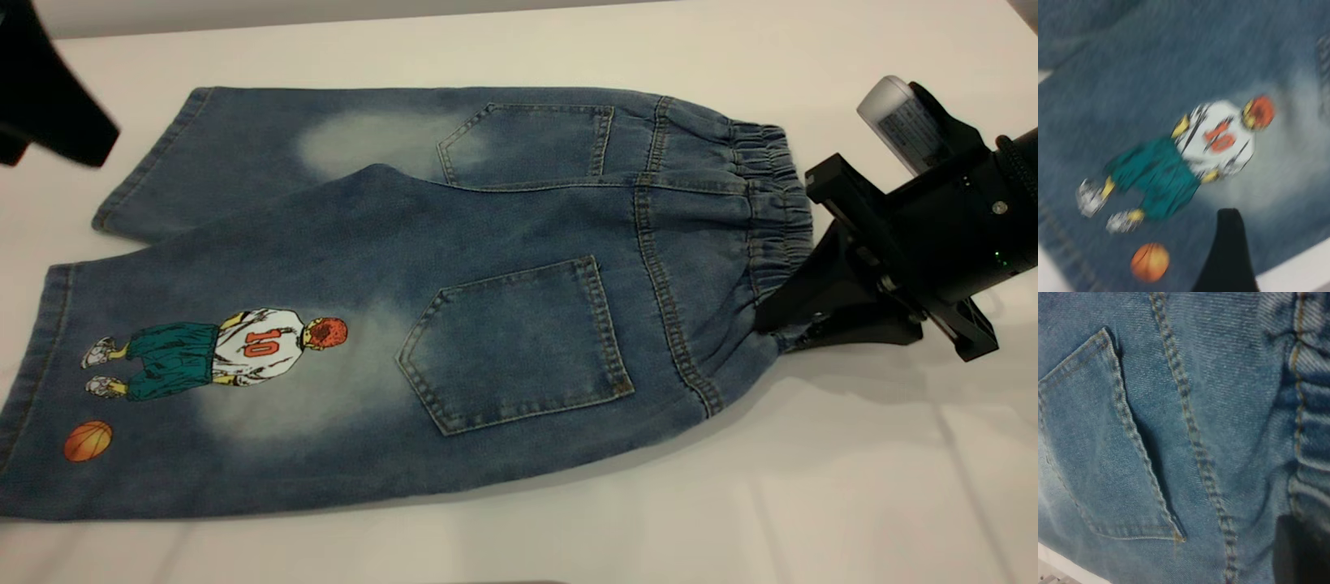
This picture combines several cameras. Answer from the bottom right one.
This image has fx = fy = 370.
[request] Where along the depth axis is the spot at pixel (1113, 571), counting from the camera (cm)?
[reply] It's about 30.1 cm away.
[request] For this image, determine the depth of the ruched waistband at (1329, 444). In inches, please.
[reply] It's 4.9 in away.
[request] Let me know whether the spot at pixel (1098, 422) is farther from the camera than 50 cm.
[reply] Nope.
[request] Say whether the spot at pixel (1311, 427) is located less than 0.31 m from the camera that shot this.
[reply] Yep.
